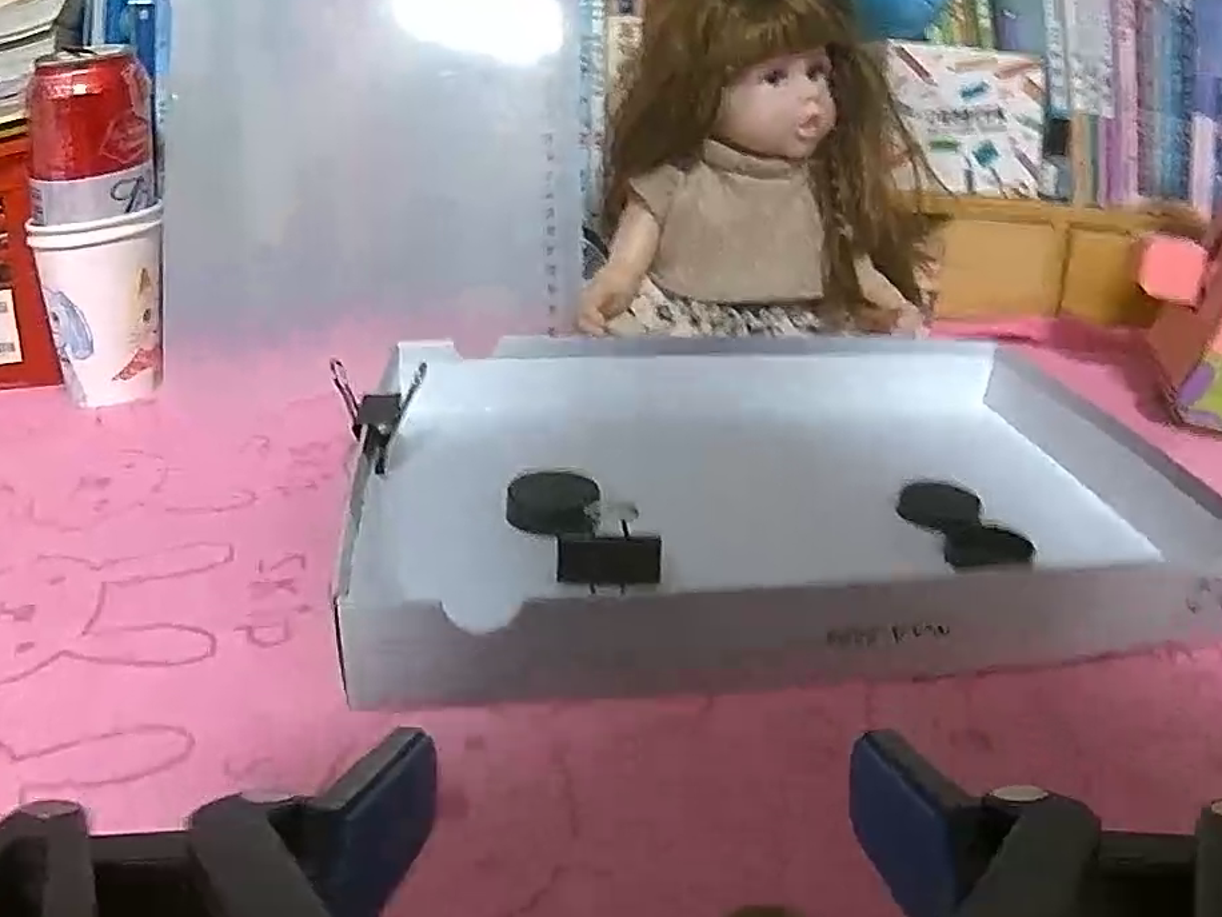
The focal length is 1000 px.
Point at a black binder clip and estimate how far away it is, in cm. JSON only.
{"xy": [611, 557], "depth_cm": 31.6}
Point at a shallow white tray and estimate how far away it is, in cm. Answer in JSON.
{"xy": [791, 634], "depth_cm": 26.8}
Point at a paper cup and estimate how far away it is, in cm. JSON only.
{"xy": [96, 239], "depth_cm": 42.7}
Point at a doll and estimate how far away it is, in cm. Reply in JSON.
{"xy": [765, 200], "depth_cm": 50.9}
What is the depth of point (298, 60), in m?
0.468
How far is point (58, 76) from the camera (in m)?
0.383
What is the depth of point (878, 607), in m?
0.270
